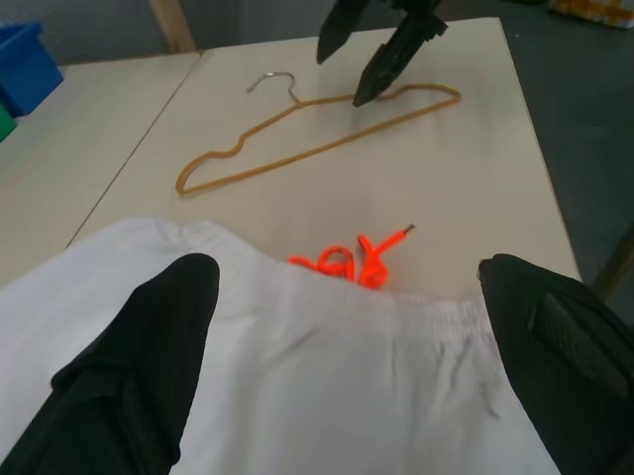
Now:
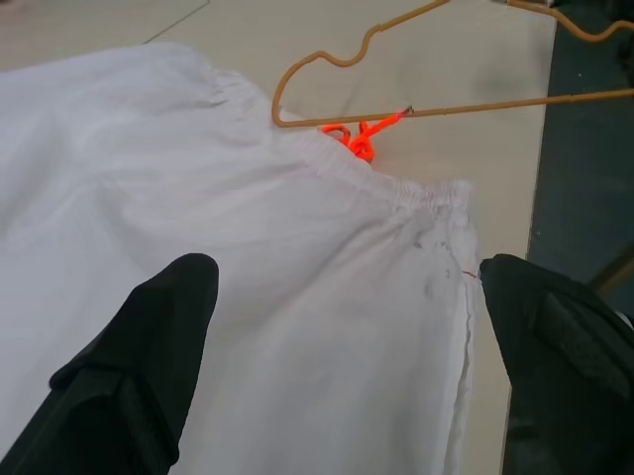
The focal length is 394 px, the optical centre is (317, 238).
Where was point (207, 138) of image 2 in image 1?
hidden
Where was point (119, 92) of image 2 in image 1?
[91, 292]
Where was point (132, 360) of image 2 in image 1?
on the gripper
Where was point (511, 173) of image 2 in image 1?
[521, 243]
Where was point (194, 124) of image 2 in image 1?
hidden
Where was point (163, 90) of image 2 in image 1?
[136, 273]
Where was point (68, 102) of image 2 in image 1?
[43, 323]
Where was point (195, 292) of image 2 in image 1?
on the gripper
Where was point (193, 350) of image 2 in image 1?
on the gripper
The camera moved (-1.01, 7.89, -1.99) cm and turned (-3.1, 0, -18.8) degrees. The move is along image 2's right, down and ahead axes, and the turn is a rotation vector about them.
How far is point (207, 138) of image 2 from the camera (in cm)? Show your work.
In image 1: hidden, so can't triangulate
Depth by eye ≈ 26.2 cm
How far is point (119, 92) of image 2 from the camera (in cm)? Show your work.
In image 1: (91, 292)
Lens distortion: small
With the camera's turn undone = (91, 292) rotated by (3.1, 0, 18.8) degrees = (89, 195)
Shift in y = 195 - 92 = 103 px
Pixels from centre = 195 - 238 = -43 px
Depth = (focal length · move down - pixels from centre · move ahead) / shift = (394 · 7.89 - (-43) · (-1.99)) / 103 = (3108.66 - 85.57) / 103 = 3023.09 / 103 = 29.4 cm
